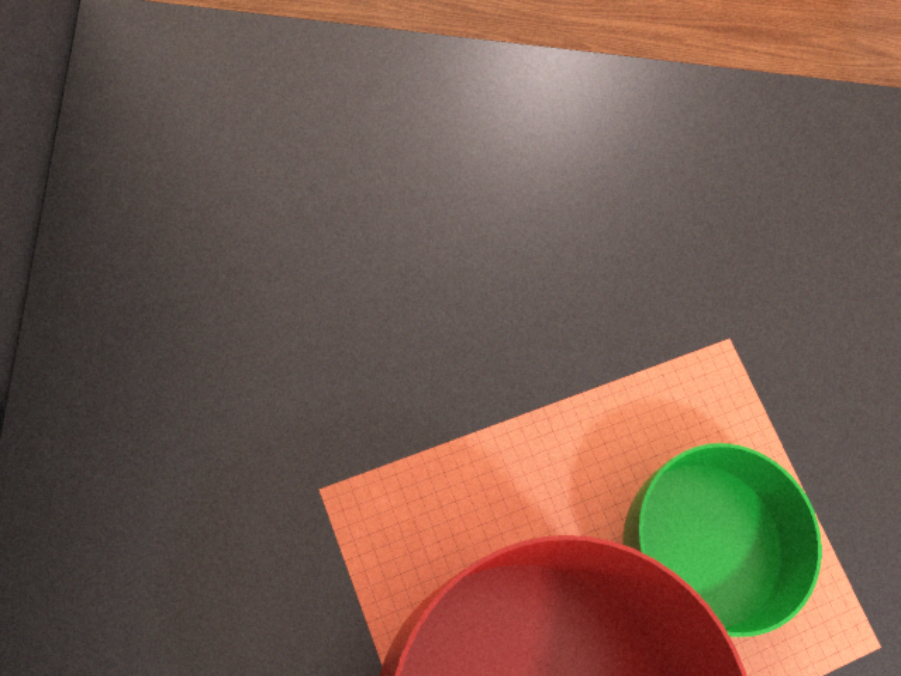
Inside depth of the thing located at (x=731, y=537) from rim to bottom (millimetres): 47
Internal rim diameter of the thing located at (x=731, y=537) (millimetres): 126
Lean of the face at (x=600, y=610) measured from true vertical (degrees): 90
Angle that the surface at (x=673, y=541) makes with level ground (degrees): 0
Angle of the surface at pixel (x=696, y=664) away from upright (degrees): 1
